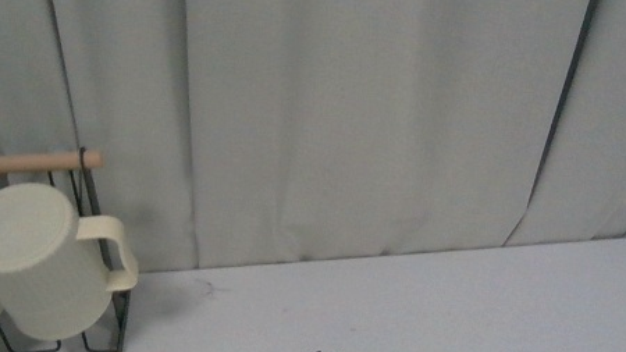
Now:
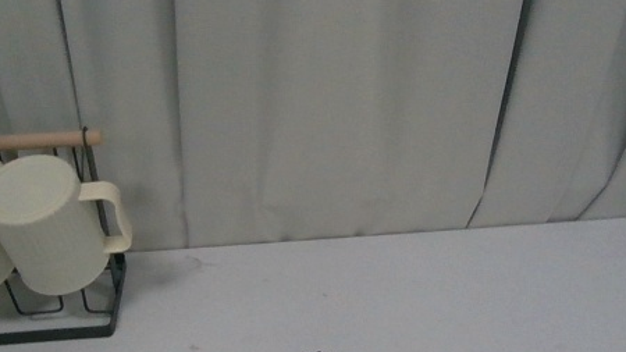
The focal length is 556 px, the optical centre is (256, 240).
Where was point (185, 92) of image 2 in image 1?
[197, 104]
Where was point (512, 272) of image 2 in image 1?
[559, 300]
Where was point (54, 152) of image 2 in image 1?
[49, 176]
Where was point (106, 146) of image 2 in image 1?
[107, 165]
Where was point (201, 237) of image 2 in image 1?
[212, 258]
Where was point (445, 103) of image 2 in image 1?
[492, 114]
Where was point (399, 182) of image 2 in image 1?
[434, 200]
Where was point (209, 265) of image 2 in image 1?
[222, 290]
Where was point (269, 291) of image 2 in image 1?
[290, 324]
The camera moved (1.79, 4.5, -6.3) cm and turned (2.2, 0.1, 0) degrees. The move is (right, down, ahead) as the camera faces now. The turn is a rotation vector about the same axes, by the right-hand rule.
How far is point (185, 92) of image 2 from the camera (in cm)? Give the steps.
Same point in image 1: (197, 104)
Lens distortion: small
With the camera's turn undone = (197, 104) rotated by (-2.2, -0.1, 0) degrees = (197, 126)
Disparity in y = 126 - 92 = 34 px
Pixels from centre = 126 - 240 = -114 px
Depth = (focal length * move down - pixels from centre * move ahead) / disparity = (556 * 4.5 - (-114) * (-6.3)) / 34 = (2502 - 718.2) / 34 = 1783.8 / 34 = 52.5 cm
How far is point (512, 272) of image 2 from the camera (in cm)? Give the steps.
Same point in image 1: (559, 300)
Lens distortion: small
With the camera's turn undone = (559, 300) rotated by (-2.2, -0.1, 0) degrees = (559, 322)
Disparity in y = 322 - 272 = 50 px
Pixels from centre = 322 - 240 = 82 px
Depth = (focal length * move down - pixels from centre * move ahead) / disparity = (556 * 4.5 - 82 * (-6.3)) / 50 = (2502 - (-516.6)) / 50 = 3018.6 / 50 = 60.4 cm
